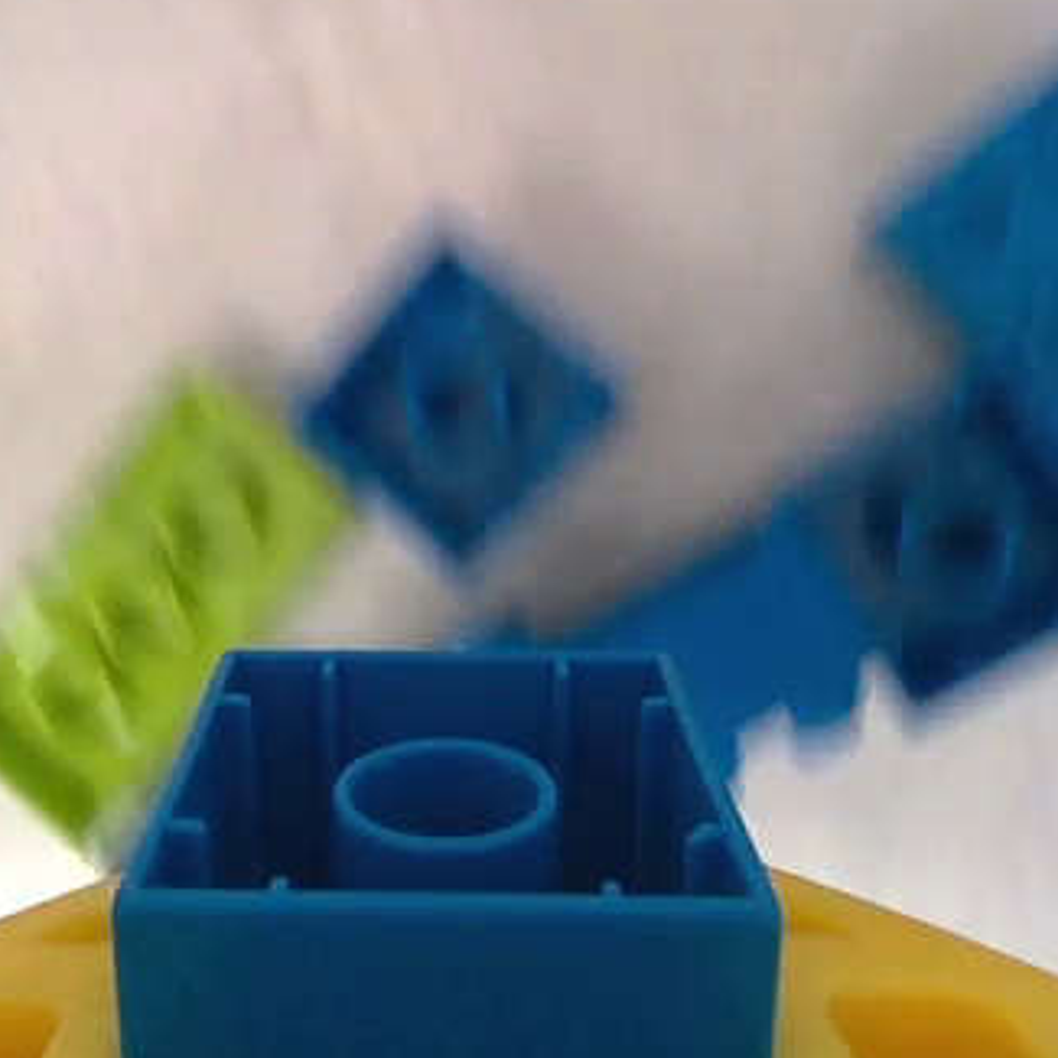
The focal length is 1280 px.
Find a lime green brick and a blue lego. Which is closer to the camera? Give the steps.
Lime green brick: pixel (76, 698), depth ≈ 18.0 cm
Blue lego: pixel (450, 916), depth ≈ 5.7 cm
Compare the depths: 5.7 < 18.0
Closer to the camera: blue lego
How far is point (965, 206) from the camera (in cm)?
14.9
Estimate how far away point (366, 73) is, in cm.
18.2
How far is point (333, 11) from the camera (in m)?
0.183
